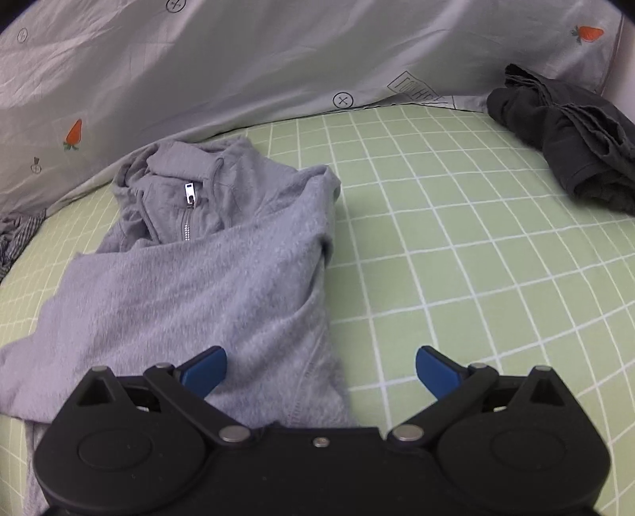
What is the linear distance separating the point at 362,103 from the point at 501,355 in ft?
1.220

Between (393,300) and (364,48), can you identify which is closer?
(393,300)

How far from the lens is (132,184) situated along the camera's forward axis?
0.332m

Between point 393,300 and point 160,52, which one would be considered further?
point 160,52

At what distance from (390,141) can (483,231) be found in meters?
0.166

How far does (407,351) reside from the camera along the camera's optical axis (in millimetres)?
173

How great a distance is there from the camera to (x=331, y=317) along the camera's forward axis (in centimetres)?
19.6

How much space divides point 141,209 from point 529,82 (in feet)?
1.598

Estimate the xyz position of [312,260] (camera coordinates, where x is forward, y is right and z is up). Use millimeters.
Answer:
(169, -7, 9)

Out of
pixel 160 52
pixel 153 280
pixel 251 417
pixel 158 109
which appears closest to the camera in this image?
pixel 251 417

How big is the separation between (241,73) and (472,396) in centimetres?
43.0

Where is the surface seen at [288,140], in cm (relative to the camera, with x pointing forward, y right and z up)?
(35.3, -4.7, 17.6)

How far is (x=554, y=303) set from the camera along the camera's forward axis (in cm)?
17.1

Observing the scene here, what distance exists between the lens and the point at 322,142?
13.21 inches

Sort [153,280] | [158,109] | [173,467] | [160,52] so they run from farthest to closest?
[158,109] > [160,52] > [153,280] > [173,467]

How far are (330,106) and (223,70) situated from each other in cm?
16.2

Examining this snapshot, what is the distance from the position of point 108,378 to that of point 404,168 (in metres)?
0.295

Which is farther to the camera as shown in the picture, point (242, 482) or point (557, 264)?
point (557, 264)

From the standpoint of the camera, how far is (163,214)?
257 mm

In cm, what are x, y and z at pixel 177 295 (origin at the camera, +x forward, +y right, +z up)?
(18.6, -10.1, -1.3)

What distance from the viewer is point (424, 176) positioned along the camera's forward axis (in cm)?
27.1

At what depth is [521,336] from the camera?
0.164m

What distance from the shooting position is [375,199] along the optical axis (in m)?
0.258
